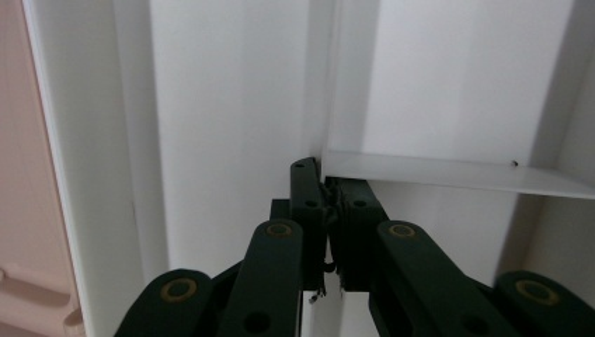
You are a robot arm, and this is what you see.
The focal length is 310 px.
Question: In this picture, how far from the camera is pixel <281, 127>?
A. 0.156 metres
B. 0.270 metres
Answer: A.

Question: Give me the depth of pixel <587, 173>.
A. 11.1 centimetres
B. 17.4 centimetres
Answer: A.

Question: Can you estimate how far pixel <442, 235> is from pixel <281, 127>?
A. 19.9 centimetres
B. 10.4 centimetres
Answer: B.

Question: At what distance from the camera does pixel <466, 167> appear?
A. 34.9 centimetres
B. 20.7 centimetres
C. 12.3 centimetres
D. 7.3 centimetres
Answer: C.

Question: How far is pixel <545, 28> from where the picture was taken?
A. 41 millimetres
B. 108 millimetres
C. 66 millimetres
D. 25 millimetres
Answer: B.

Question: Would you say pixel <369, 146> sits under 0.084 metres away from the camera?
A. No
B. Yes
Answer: A.

